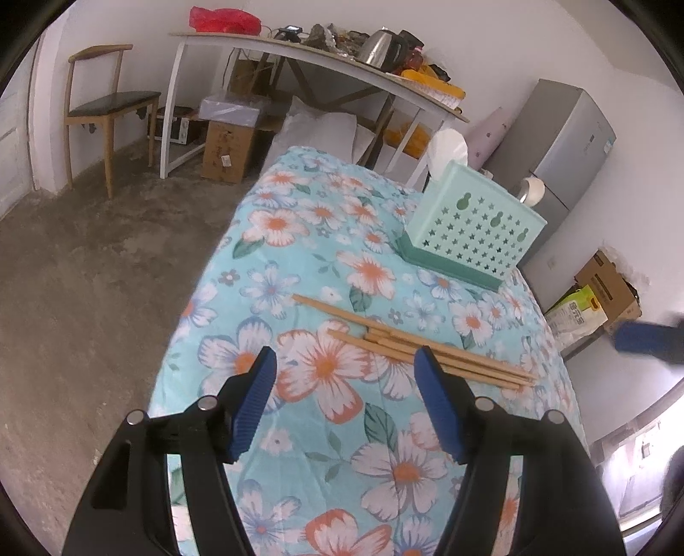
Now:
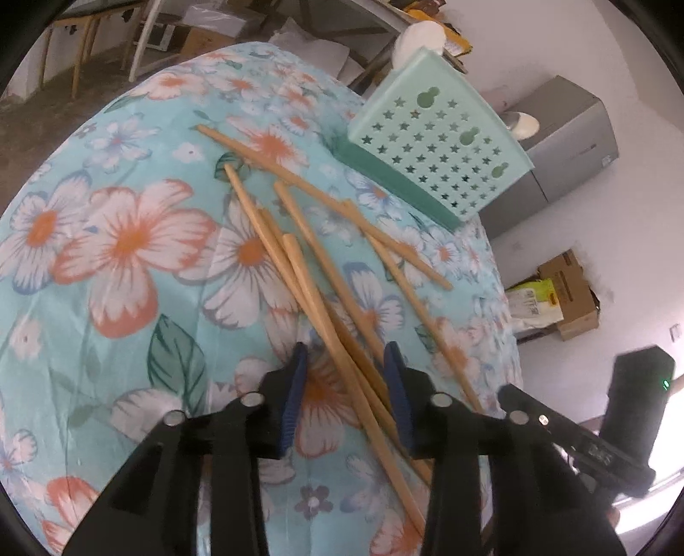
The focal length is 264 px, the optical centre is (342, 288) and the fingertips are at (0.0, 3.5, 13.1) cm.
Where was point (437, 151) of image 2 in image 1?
[476, 237]
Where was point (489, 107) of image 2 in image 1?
[507, 194]
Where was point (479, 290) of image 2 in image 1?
[524, 331]
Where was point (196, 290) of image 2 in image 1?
[377, 385]
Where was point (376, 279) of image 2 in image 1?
[459, 350]
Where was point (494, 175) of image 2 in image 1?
[519, 240]
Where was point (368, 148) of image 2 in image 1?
[428, 249]
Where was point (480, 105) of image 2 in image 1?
[501, 194]
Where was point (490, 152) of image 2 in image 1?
[514, 225]
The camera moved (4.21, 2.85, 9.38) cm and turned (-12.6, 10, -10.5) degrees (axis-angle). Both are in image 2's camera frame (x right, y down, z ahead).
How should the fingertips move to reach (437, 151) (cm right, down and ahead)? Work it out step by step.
In image 1: (476, 237)
Lens distortion: too large to triangulate
Depth ≈ 22.1 cm
Right of the camera ≈ 9.3 cm
Down from the camera ≈ -13.4 cm
From the fingertips = (right, down, depth) − fingertips = (9.3, -13.4, 22.1) − (0.0, 3.5, 13.1) = (9.3, -16.9, 9.0) cm
Would closing now pinch that exact spot? no
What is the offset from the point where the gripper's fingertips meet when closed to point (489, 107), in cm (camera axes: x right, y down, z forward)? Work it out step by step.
In image 1: (507, 194)
Lens distortion: too large to triangulate
Depth ≈ 17.2 cm
Right of the camera ≈ 13.6 cm
Down from the camera ≈ -16.6 cm
From the fingertips = (right, down, depth) − fingertips = (13.6, -16.6, 17.2) − (0.0, 3.5, 13.1) = (13.6, -20.1, 4.1) cm
Would closing now pinch that exact spot? no
